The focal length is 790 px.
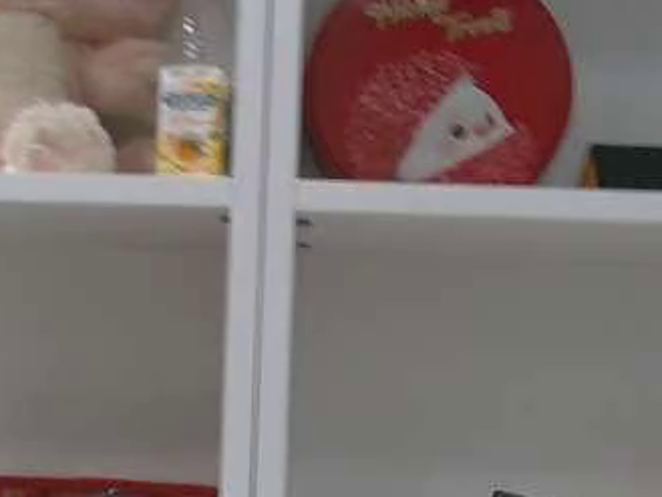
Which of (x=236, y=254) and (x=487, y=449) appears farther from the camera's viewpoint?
(x=487, y=449)

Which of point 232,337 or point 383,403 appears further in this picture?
point 383,403

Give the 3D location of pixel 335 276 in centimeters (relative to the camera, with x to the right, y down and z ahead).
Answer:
(0.2, 2.6, 69.2)

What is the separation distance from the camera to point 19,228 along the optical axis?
0.577 meters

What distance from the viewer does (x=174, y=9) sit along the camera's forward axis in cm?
68.0

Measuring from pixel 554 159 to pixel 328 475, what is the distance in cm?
33.6

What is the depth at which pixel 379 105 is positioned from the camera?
634 mm

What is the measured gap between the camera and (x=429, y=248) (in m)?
0.626

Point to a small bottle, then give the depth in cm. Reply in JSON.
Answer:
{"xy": [194, 69], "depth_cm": 51.0}

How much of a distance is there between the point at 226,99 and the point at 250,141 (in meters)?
0.061

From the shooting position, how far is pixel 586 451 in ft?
2.246

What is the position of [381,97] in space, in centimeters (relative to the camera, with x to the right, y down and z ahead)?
(3.8, -11.6, 63.4)

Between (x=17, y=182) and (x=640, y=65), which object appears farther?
(x=640, y=65)

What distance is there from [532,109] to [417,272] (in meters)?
0.162

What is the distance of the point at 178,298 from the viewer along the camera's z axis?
26.89 inches

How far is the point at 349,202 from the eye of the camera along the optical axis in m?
0.464

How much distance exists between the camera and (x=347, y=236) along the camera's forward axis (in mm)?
573

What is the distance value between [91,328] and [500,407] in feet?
1.189
